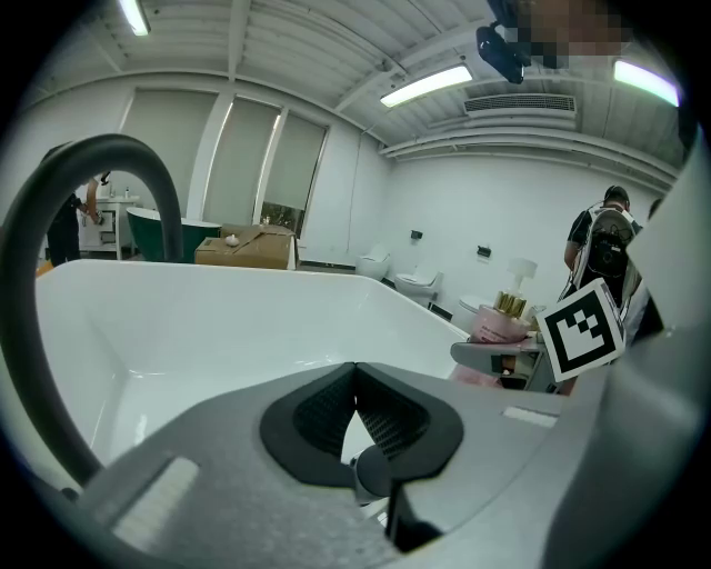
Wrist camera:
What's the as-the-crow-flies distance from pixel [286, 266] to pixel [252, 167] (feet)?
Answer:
6.7 feet
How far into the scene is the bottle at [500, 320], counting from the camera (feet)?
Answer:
0.6 feet
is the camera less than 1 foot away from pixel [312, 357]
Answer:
nope
